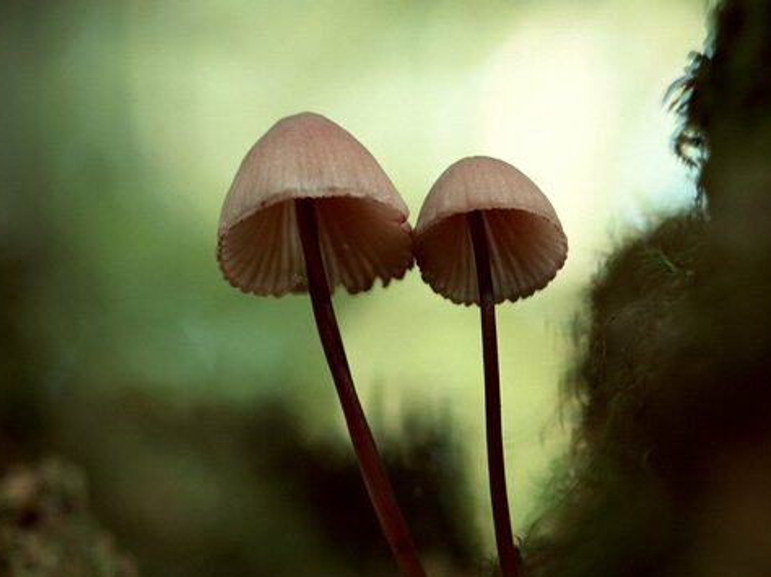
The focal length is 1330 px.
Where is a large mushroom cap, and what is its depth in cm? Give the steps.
Location: (337, 207)
Endpoints: (222, 208), (405, 216)
Size in pixels = √((405 − 222)² + (216 − 208)²) = 183 px
Actual size ≈ 2.3 cm
Distance from the camera = focal length × actual size ÷ size in pixels = 1330 × 2.3 ÷ 183 = 16.7 cm
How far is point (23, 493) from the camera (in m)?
0.192
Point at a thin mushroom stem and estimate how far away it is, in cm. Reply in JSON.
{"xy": [495, 421], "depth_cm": 14.8}
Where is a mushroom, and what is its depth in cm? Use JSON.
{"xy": [488, 270], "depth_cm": 15.3}
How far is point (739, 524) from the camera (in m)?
0.108
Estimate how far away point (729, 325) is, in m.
0.112
